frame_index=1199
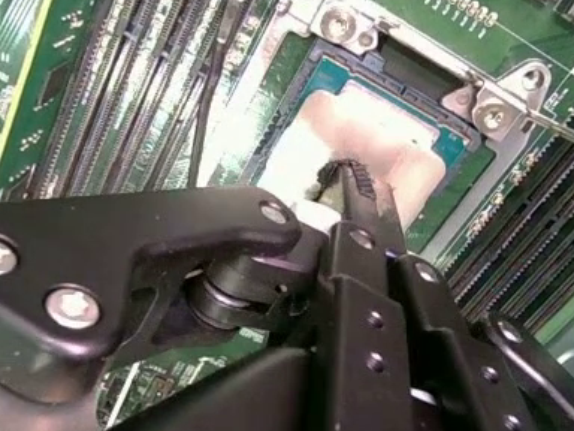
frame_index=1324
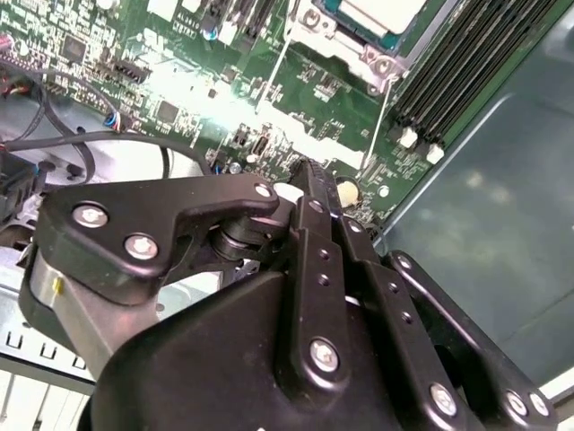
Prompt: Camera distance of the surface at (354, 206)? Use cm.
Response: 24.7cm

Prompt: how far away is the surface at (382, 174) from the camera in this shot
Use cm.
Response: 23.8cm

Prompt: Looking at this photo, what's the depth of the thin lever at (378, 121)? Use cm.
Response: 21.8cm

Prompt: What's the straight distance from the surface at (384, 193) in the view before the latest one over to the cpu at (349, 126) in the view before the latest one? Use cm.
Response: 2.0cm

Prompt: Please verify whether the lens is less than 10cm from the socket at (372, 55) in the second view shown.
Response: Nope

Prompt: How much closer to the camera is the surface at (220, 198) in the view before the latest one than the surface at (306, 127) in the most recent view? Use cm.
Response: 10.9cm

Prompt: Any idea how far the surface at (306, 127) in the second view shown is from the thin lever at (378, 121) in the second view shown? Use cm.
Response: 4.4cm

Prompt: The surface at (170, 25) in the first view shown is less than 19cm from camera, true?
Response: Yep

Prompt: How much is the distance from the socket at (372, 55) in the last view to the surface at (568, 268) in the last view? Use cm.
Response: 13.7cm

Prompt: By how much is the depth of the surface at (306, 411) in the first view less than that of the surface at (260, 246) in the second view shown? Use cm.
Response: 3.9cm

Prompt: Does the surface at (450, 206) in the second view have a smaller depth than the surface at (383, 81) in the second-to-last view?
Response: Nope

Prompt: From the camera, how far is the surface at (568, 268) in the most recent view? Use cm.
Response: 13.0cm

